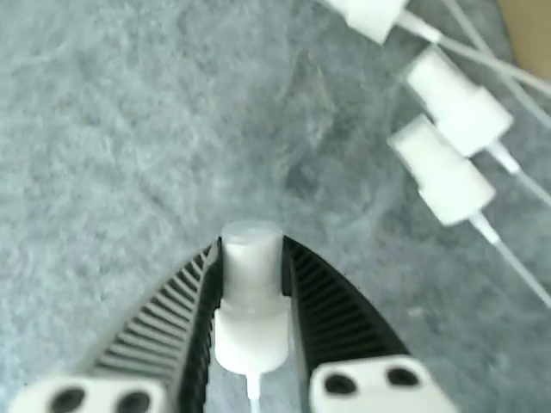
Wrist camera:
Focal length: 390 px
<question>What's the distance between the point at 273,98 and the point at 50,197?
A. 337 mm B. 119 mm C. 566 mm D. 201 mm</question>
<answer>B. 119 mm</answer>
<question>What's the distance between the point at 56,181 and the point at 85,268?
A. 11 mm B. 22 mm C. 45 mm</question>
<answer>C. 45 mm</answer>
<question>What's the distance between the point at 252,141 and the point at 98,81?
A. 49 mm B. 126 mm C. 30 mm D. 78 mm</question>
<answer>D. 78 mm</answer>
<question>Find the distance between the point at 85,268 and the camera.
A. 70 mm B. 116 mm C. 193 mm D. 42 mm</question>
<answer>C. 193 mm</answer>
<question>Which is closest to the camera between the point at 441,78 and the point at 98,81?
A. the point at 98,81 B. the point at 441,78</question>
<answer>B. the point at 441,78</answer>
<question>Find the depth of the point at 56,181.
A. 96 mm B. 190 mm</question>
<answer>B. 190 mm</answer>
